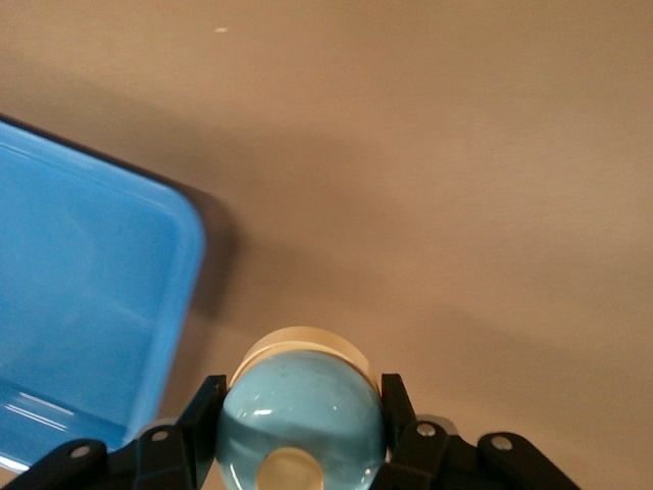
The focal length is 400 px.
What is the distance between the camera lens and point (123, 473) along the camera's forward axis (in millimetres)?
103

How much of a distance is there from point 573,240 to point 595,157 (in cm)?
5.4

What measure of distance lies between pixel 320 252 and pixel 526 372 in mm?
170

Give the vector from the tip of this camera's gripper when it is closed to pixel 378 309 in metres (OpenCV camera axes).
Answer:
(0.046, -0.015, 0.118)

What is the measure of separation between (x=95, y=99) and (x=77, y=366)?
0.208 meters

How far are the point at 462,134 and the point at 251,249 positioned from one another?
0.531 ft

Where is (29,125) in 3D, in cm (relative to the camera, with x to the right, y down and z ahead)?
(-21.5, -8.7, 28.0)

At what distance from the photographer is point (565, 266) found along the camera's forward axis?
0.263 metres

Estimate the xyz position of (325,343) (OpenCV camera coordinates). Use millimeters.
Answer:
(-1, 34, 140)

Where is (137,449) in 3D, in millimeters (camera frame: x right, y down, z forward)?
(-52, 55, 106)

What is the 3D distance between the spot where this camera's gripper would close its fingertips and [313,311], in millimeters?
124

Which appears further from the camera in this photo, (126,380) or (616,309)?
(126,380)

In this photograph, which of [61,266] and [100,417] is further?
[100,417]

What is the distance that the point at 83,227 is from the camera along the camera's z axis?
0.289m

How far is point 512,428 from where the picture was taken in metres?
0.290

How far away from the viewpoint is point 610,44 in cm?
23.3

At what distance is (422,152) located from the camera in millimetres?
257

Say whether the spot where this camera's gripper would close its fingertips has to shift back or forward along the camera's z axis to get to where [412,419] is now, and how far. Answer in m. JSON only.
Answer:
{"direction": "back", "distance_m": 0.043}

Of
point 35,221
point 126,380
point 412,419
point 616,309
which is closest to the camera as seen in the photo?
point 412,419

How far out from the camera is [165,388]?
1.033 ft

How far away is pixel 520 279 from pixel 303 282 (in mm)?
150

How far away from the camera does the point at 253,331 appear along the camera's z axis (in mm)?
295

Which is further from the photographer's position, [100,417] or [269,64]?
[100,417]

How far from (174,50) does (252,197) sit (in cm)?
10.8

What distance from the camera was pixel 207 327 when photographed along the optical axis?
11.77 inches

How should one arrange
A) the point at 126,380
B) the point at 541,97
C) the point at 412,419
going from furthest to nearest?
1. the point at 126,380
2. the point at 541,97
3. the point at 412,419

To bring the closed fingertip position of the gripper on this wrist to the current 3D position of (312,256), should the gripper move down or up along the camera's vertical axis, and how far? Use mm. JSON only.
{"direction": "up", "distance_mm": 53}
